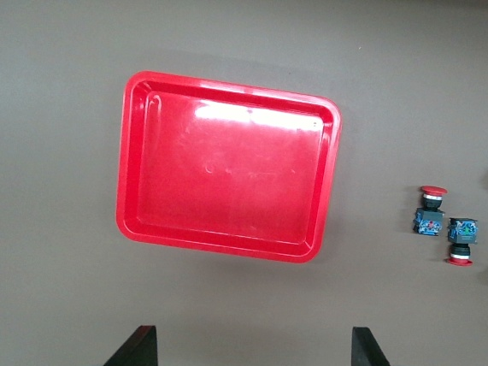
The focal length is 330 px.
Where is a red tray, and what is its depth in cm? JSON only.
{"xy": [127, 171], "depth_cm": 51.8}
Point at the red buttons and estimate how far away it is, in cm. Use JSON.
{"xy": [429, 211], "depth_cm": 53.4}
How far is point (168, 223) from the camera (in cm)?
55.7
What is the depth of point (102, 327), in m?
0.588
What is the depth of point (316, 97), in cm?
50.0
